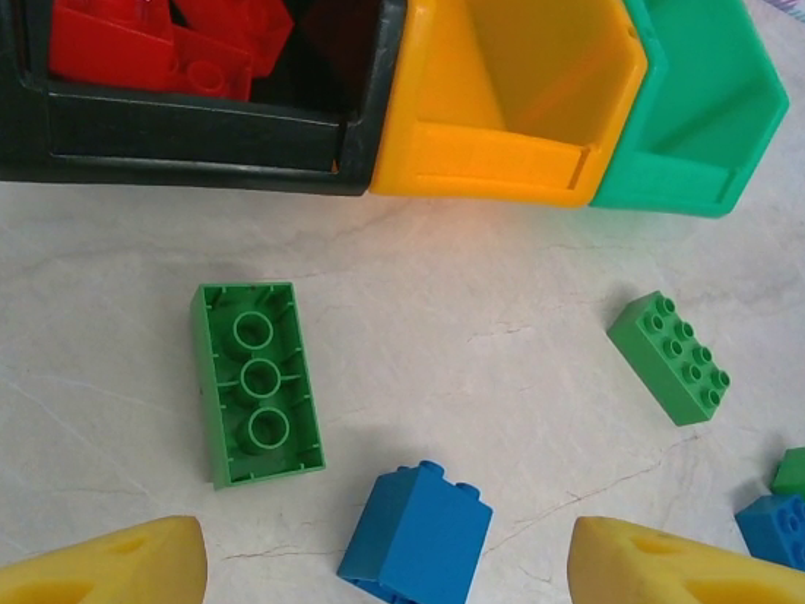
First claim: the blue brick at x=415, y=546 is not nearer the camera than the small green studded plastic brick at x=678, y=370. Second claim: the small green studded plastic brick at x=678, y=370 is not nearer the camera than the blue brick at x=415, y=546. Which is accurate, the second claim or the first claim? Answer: the second claim
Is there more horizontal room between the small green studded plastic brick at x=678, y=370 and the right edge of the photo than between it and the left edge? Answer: no
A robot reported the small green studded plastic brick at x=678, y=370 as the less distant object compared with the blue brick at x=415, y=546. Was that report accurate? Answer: no
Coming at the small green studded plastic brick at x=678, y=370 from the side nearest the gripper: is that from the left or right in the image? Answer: left
